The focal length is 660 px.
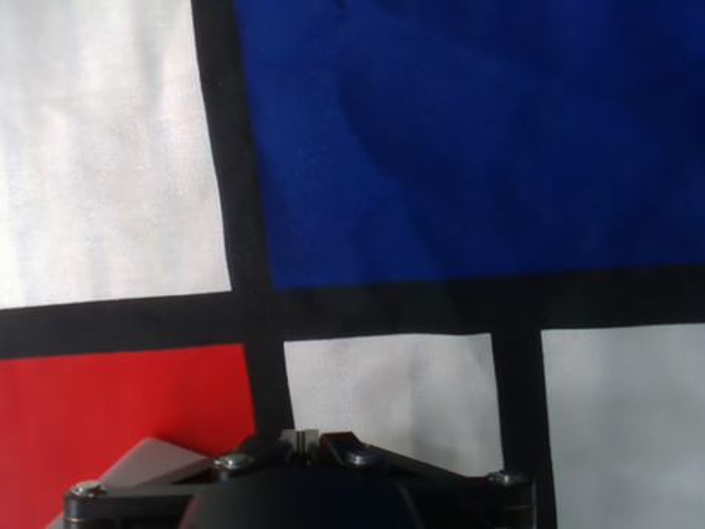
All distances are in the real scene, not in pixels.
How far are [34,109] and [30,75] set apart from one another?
0.053 ft

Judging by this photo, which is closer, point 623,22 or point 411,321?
point 623,22

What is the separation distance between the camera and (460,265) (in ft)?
0.97

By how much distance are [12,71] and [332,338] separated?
202 mm

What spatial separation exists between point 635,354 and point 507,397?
0.183 feet

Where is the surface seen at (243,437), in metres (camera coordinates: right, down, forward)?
(-0.054, 0.085, 0.326)

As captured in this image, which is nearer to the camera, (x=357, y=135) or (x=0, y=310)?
(x=357, y=135)

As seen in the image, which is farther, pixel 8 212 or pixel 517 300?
pixel 8 212

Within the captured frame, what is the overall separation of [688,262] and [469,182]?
3.65 inches

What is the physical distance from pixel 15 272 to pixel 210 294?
0.350 feet

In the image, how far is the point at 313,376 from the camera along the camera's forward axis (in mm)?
315

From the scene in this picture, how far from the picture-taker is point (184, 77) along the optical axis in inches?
11.83

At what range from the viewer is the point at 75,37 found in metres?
0.31

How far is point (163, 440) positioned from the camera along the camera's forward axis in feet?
1.10

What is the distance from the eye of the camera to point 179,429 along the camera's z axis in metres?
0.33

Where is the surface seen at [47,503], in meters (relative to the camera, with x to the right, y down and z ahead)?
(-0.165, 0.130, 0.354)

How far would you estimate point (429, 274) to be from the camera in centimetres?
29.8

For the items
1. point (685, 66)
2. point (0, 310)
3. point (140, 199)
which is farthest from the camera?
point (0, 310)

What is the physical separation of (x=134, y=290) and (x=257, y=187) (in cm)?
8.3

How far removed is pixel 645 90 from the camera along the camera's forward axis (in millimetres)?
272

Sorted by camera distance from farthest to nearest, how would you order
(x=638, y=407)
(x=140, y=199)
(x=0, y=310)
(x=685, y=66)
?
1. (x=0, y=310)
2. (x=140, y=199)
3. (x=638, y=407)
4. (x=685, y=66)

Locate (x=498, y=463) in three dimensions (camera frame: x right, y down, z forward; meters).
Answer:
(0.066, 0.090, 0.307)

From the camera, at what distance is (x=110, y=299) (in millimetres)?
326
